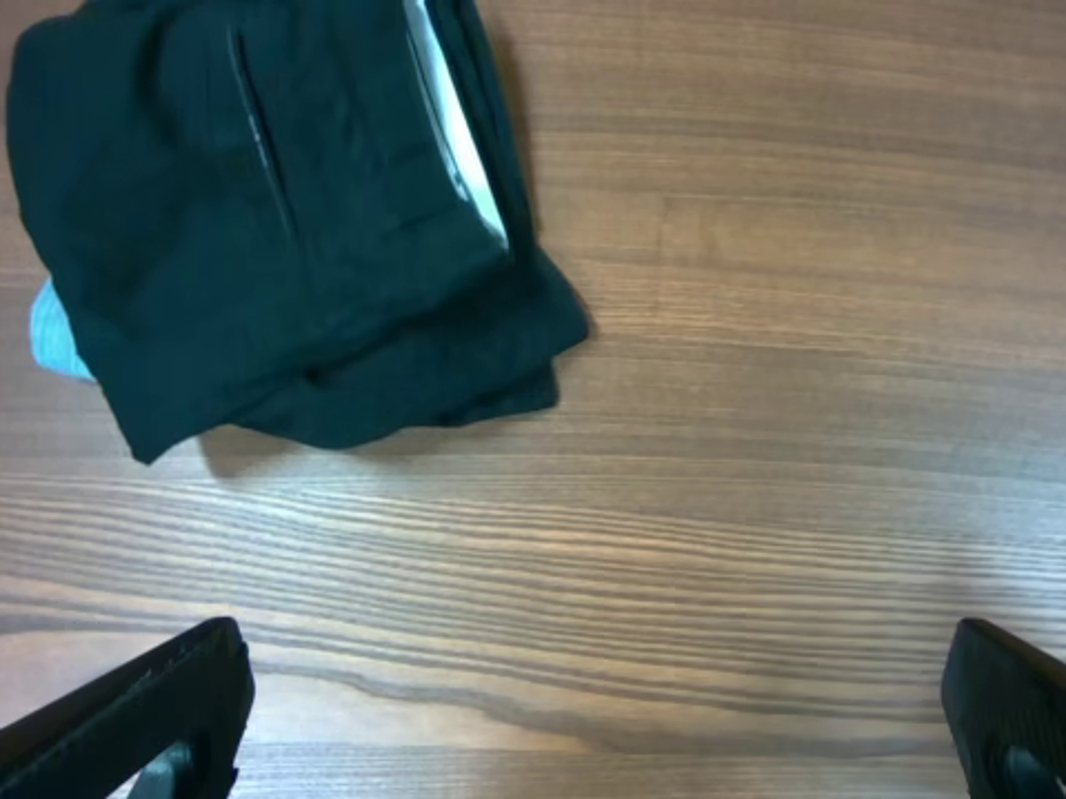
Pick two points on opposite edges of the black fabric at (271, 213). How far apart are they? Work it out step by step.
Physical span ≈ 27.4 cm
Endpoints: (43, 259), (518, 165)
Apparent span = √((518 − 43)² + (259 − 165)²) = 484 px
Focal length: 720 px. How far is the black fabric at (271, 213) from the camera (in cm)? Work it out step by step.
Depth = focal length × physical span / apparent span = 720 × 27.4 / 484 = 40.8 cm
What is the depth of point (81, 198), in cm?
38.5
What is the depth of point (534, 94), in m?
0.511
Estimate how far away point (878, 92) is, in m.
0.532
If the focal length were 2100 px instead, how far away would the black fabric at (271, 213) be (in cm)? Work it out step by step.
Depth = focal length × physical span / apparent span = 2100 × 27.4 / 484 = 118.9 cm
